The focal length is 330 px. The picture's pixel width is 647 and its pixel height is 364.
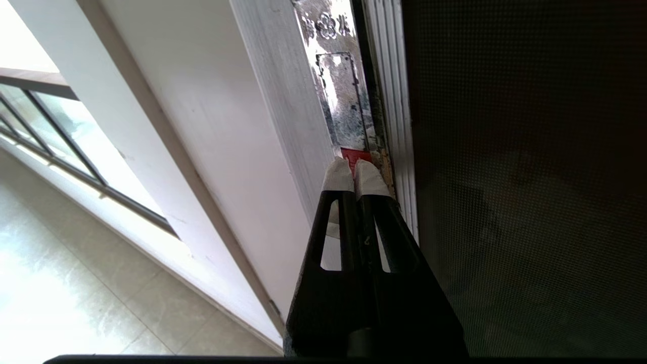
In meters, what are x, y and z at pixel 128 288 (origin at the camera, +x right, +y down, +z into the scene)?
(-1.232, 0.662, 2.044)

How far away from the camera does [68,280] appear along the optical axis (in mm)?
2250

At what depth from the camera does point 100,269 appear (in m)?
2.24

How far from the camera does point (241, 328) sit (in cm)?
162.7

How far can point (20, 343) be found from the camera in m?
1.97

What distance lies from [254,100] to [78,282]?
8.117 feet

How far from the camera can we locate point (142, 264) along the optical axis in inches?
85.12

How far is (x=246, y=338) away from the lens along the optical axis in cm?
158.9

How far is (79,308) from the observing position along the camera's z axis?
2.04m

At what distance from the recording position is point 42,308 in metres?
2.14

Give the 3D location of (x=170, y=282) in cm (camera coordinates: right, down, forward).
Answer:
(-93.8, 60.0, 198.0)

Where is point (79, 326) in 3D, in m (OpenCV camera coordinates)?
(-1.461, 0.855, 1.935)

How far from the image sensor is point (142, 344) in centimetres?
172.5
